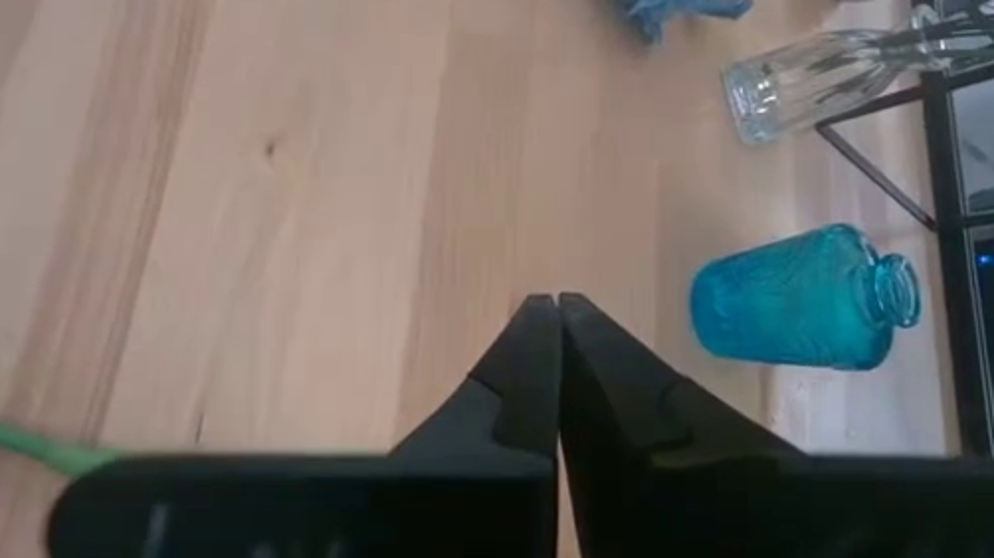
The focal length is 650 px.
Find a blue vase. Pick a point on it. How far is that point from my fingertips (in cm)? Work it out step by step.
Where the fingertips would meet: at (557, 340), depth ≈ 10.9 cm
Blue vase: at (800, 301), depth ≈ 30.0 cm
Forward = object depth - fingertip depth = 30.0 - 10.9 = 19.1 cm
Right of the fingertips ≈ 13.3 cm
Down from the fingertips ≈ 1.5 cm
Straight-line distance = √(forward² + right² + down²) = √(19.1² + 13.3² + 1.5²) = 23.3 cm
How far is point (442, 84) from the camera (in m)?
0.274
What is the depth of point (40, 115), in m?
0.185
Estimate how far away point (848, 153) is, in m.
0.497
